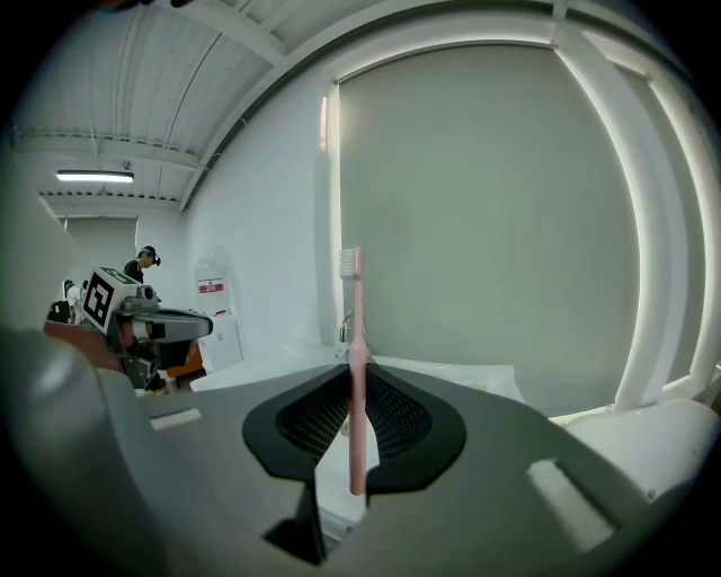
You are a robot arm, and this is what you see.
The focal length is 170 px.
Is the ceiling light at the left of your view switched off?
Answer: No, it's on.
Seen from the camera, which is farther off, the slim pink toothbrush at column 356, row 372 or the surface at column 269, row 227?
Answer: surface at column 269, row 227
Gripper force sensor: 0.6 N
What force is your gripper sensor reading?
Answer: 0.6 N
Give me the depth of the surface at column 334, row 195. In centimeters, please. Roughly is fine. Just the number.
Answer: 83
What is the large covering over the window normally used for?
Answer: Blocking out light
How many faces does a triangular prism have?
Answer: A triangular prism has five faces.
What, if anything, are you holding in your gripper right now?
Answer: I'm holding a pink toothbrush upright between my black gripper fingers.
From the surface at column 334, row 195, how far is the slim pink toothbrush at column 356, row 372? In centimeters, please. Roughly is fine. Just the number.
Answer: 90
